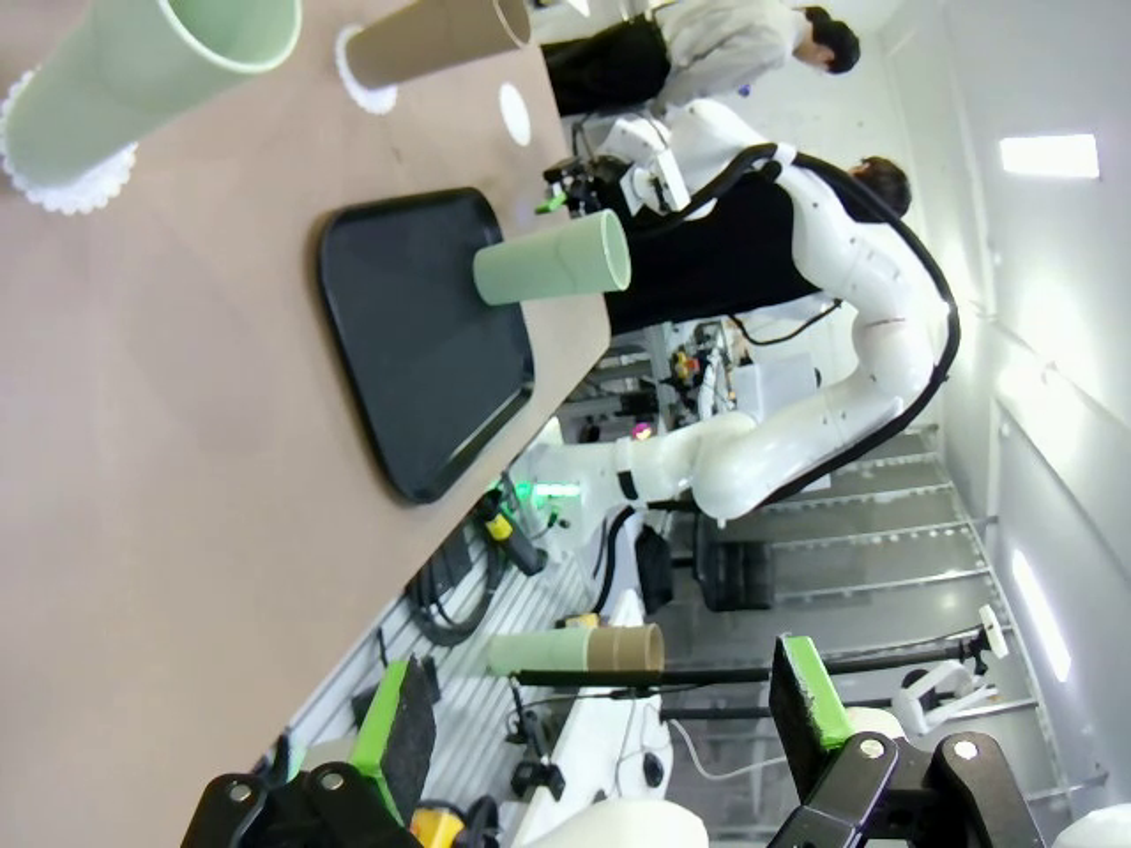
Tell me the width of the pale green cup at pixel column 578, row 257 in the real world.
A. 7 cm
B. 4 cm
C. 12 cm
A. 7 cm
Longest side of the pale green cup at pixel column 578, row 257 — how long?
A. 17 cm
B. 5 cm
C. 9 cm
A. 17 cm
